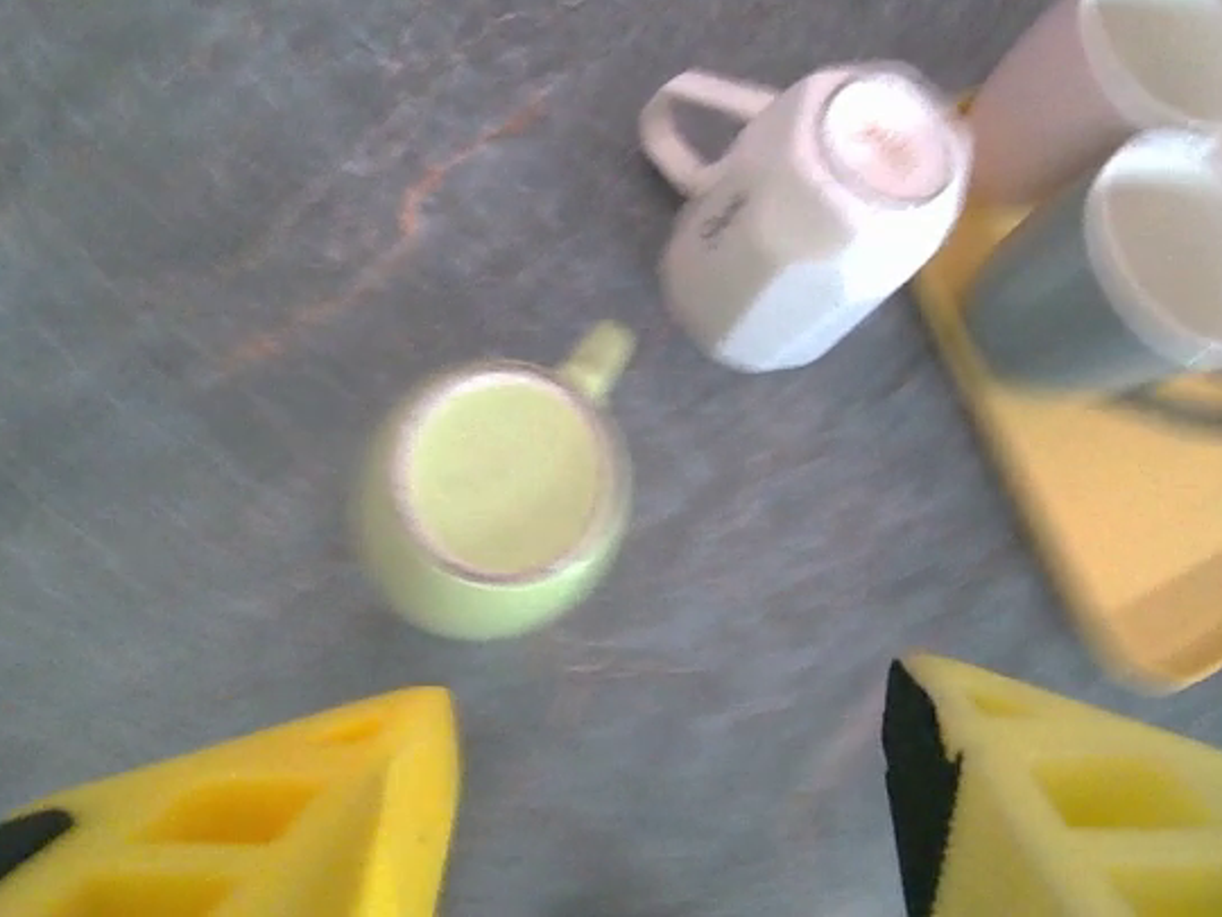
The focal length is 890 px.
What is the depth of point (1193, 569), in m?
0.388
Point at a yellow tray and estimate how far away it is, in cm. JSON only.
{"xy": [1189, 544], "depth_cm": 39.0}
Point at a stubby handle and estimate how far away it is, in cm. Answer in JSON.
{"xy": [680, 164], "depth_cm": 36.2}
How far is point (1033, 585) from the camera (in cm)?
36.9
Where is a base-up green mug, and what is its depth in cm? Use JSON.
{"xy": [494, 499], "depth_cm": 22.0}
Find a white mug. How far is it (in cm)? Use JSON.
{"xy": [1152, 44], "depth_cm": 35.1}
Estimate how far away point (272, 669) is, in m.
0.289
